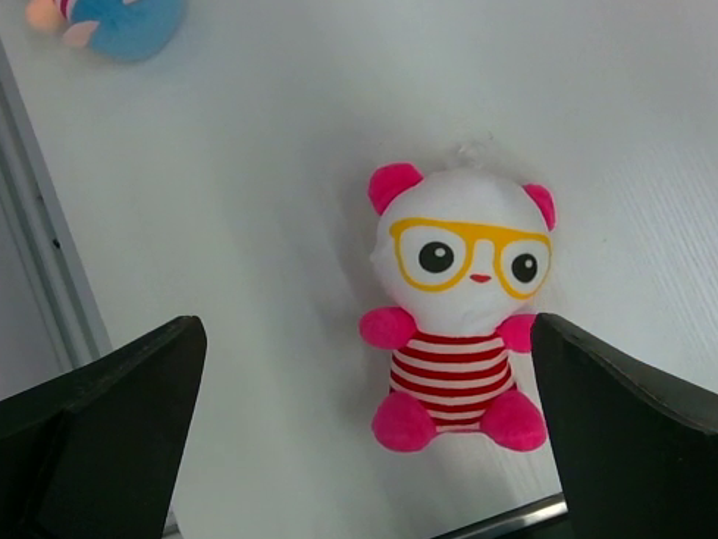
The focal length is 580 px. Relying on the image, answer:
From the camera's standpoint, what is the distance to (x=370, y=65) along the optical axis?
17.78 inches

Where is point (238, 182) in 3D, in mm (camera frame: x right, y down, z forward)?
(-98, -70, 465)

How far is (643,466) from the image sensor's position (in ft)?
0.291

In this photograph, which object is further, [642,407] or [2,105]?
[2,105]

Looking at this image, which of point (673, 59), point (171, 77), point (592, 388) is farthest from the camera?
point (171, 77)

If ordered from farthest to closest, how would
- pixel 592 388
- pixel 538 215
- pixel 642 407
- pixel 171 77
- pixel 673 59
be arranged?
pixel 171 77, pixel 673 59, pixel 538 215, pixel 592 388, pixel 642 407

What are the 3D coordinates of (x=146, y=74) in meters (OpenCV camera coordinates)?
(-0.177, -0.163, 0.473)

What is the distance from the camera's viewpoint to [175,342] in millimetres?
128

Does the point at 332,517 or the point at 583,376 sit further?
the point at 332,517

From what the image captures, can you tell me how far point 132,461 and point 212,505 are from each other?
1.313 feet

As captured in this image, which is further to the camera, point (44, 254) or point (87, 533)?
point (44, 254)

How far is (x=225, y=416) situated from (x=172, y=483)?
0.352 metres

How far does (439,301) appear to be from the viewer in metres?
0.372

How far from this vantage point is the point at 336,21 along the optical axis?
1.490 ft

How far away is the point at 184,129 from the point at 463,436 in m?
0.332

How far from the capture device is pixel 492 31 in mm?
440

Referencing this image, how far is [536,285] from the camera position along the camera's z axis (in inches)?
15.09

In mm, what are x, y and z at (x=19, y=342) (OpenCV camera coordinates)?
(-283, 61, 477)

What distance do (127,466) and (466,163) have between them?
1.249 feet

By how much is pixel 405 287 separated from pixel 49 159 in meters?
0.330

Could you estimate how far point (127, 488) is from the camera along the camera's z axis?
4.09 inches

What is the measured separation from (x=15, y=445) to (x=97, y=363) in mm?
37

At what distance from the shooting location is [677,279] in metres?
0.426
